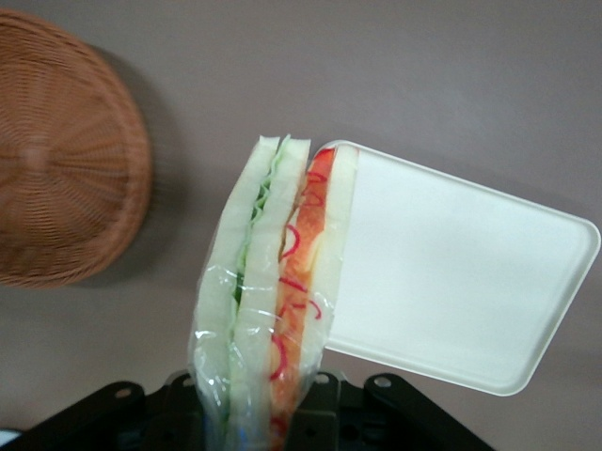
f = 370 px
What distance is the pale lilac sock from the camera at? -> I don't see any pale lilac sock in this image.
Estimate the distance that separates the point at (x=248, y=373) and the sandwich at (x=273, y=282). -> Best guess: 29 millimeters.
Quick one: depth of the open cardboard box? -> I don't see the open cardboard box anywhere in the frame.
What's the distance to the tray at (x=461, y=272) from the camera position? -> The tray at (x=461, y=272) sits about 475 millimeters away.
